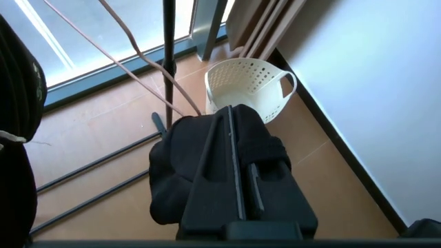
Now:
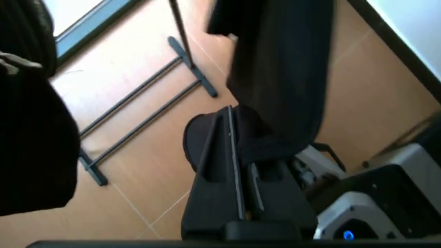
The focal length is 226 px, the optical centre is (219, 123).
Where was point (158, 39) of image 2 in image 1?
[142, 112]
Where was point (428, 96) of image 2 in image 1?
[375, 206]
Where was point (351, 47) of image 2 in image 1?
[312, 152]
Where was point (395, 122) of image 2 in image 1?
[349, 228]
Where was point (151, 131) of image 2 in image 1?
[110, 203]
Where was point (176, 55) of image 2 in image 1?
[156, 131]
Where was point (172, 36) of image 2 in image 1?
[157, 113]
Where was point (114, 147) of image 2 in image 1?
[62, 216]
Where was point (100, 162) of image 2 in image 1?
[38, 233]
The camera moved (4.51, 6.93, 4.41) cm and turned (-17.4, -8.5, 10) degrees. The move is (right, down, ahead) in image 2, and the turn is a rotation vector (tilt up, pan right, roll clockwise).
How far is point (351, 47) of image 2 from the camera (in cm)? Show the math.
Match in image 1: (312, 152)
Lens distortion: small
Without the rotation = (312, 152) rotated by (17.4, 8.5, -10) degrees = (354, 61)
Parallax in y = 61 − 47 = 14 px
Pixels from centre = 61 − 123 = -62 px
Depth = (focal length × move down − pixels from centre × move ahead) / parallax = (226 × 6.93 − (-62) × 4.41) / 14 = (1566.18 − (-273.42)) / 14 = 1839.6 / 14 = 131.4 cm
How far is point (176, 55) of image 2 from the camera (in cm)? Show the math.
Match in image 1: (156, 131)
Lens distortion: small
Without the rotation = (156, 131) rotated by (17.4, 8.5, -10) degrees = (186, 70)
Parallax in y = 70 − 55 = 15 px
Pixels from centre = 70 − 123 = -53 px
Depth = (focal length × move down − pixels from centre × move ahead) / parallax = (226 × 6.93 − (-53) × 4.41) / 15 = (1566.18 − (-233.73)) / 15 = 1799.91 / 15 = 120.0 cm
